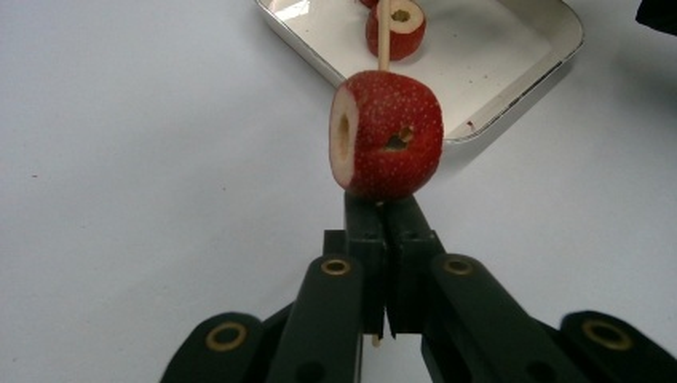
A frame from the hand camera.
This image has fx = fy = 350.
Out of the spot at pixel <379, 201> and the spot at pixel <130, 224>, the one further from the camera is the spot at pixel <130, 224>.
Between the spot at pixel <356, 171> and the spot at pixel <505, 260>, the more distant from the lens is the spot at pixel <505, 260>.
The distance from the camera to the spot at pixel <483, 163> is 168 mm.
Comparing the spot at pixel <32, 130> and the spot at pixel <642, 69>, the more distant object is the spot at pixel <642, 69>.
